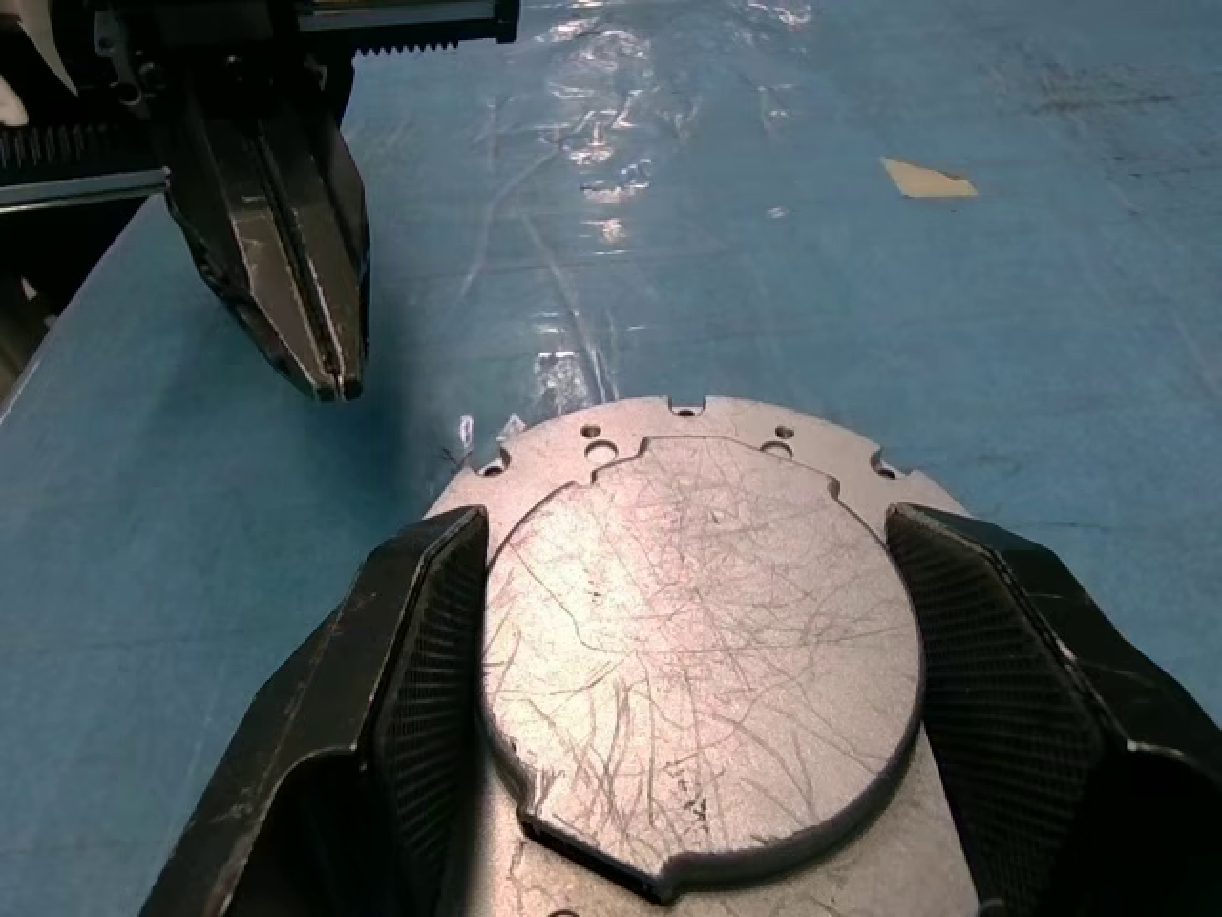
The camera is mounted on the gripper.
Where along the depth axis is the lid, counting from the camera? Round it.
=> Close to 0.09 m.
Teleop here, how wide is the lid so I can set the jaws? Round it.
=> Just about 0.05 m.
